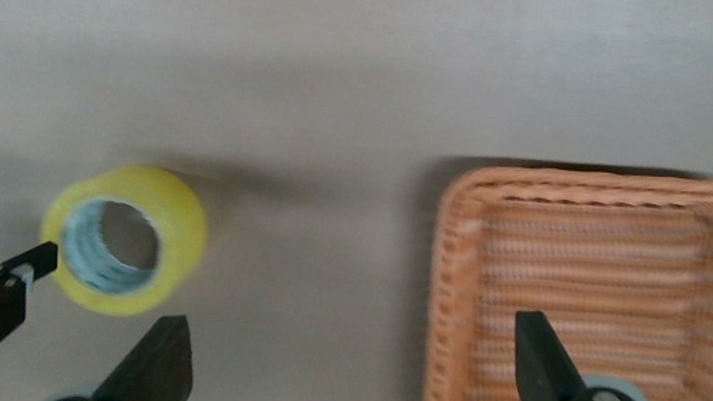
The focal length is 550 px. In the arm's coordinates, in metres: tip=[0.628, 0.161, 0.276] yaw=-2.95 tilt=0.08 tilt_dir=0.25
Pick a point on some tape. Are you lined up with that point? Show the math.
Tape: pixel (173, 206)
Going straight down, the gripper lands at: (399, 157)
Gap right in the picture: about -0.168 m
Gap up in the picture: about -0.031 m
Picture right, in the arm's axes = (cos(yaw), sin(yaw)) = (cos(-2.95), sin(-2.95)) = (-0.982, -0.190)
Picture up, in the arm's axes = (-sin(yaw), cos(yaw)) = (0.190, -0.982)
Move = gap right * picture right + gap up * picture up = -0.168 * (-0.982, -0.190) + (-0.031) * (0.190, -0.982) = (0.159, 0.062) m
Goal = tip + move = (0.628, 0.161) + (0.159, 0.062) = (0.787, 0.223) m
Length of the move = sqrt(0.159^2 + 0.062^2) = 0.171 m
Lined up (within 0.02 m)? 0.171 >= 0.02, so no
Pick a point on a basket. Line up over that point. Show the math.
Basket: pixel (615, 277)
Going straight down, the gripper lands at: (399, 157)
Gap right in the picture: about 0.169 m
Gap up in the picture: about -0.096 m
Picture right, in the arm's axes = (cos(yaw), sin(yaw)) = (cos(-2.95), sin(-2.95)) = (-0.982, -0.190)
Picture up, in the arm's axes = (-sin(yaw), cos(yaw)) = (0.190, -0.982)
Move = gap right * picture right + gap up * picture up = 0.169 * (-0.982, -0.190) + (-0.096) * (0.190, -0.982) = (-0.184, 0.062) m
Goal = tip + move = (0.628, 0.161) + (-0.184, 0.062) = (0.444, 0.223) m
Length of the move = sqrt((-0.184)^2 + 0.062^2) = 0.194 m
Already lined up (within 0.02 m)? 0.194 >= 0.02, so no
